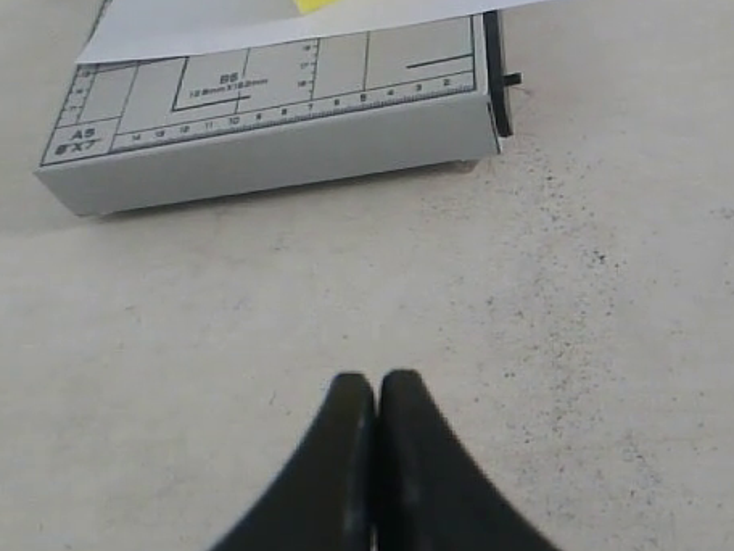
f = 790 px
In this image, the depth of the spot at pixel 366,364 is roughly 0.26 m.
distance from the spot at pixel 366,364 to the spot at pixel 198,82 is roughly 0.13 m
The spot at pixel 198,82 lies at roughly 0.31 m from the camera.
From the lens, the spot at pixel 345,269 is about 0.28 m away.
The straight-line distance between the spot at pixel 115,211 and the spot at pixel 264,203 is 0.06 m.
